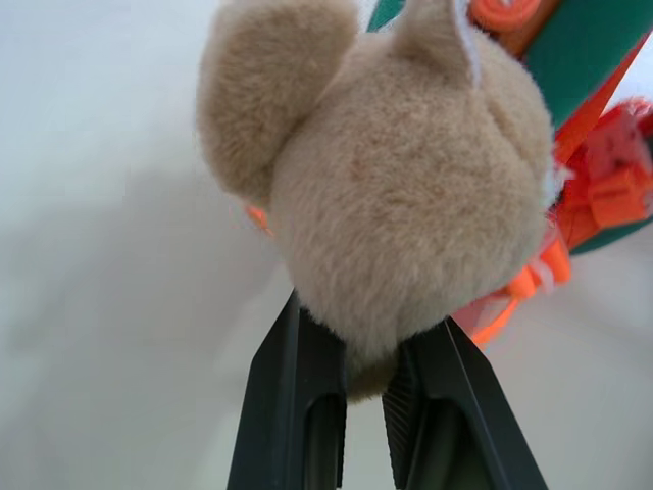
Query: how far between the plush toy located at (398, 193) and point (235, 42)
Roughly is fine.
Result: 0.03 m
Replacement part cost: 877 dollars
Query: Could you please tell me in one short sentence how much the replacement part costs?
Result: The replacement part costs 877 dollars.
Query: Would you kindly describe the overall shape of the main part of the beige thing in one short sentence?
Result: It is rounded, like a ball.
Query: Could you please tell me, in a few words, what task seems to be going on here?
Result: Gripping a stuffed toy
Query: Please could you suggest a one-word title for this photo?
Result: Grasp
